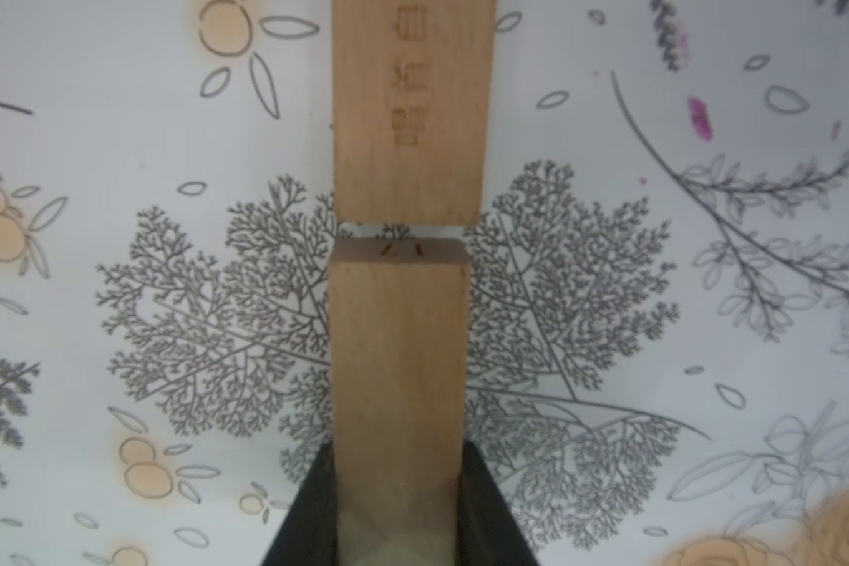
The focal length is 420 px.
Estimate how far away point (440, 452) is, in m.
0.081
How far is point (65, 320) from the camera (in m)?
0.090
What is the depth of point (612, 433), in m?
0.097
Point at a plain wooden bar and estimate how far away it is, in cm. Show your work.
Location: (400, 284)
Edges: (333, 418), (462, 419)
Span in the image = sqrt((462 - 333)**2 + (419 - 418)**2) = 129 px
Actual span ~ 2.5 cm
Distance from the camera = focal length * actual span / span in the image = 420 * 2.5 / 129 = 8.1 cm
